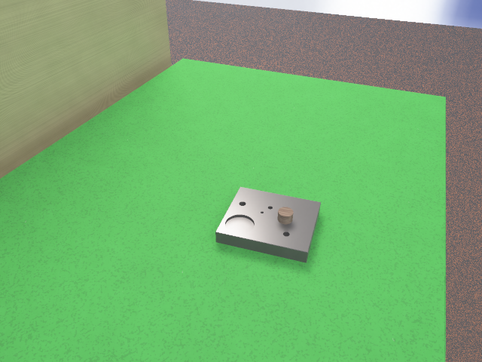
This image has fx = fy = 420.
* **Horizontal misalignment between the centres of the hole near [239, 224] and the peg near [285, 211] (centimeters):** 7
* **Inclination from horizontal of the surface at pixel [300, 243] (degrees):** 0
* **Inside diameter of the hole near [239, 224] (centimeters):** 4
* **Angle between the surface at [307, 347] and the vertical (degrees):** 90
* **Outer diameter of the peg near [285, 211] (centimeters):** 2
